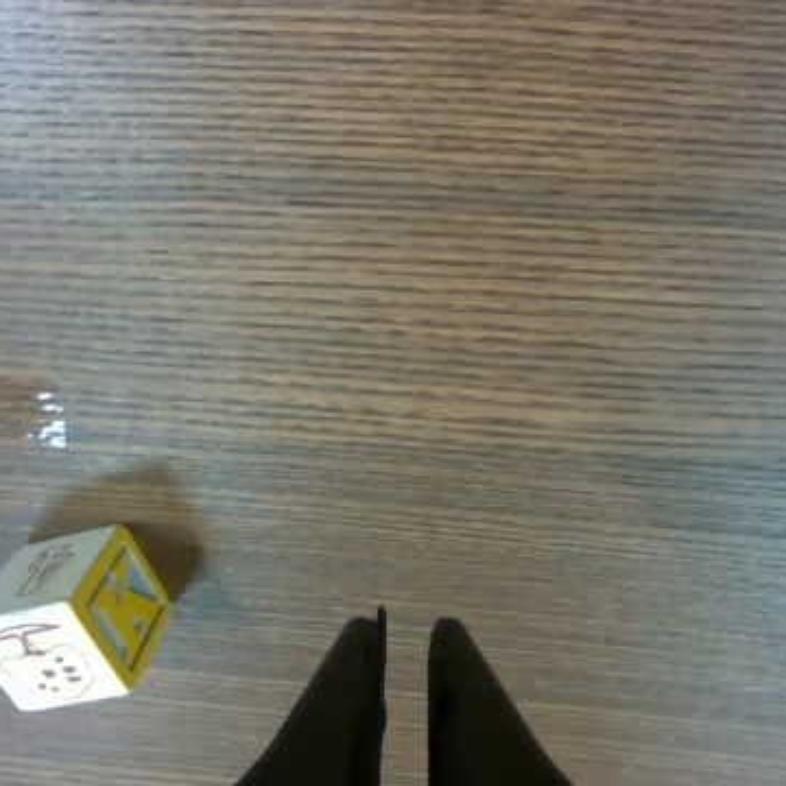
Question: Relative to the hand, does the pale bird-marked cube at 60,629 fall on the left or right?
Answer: Relative to my fingers, the pale bird-marked cube at 60,629 is on my left.

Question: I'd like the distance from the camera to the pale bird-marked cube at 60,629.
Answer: In camera coordinates, the pale bird-marked cube at 60,629 has a depth of 15.4 cm.

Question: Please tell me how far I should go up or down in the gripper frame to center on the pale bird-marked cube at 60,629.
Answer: The TCP, moving up or down in gripper coordinates to center on the pale bird-marked cube at 60,629, needs to go 4.0 cm down.

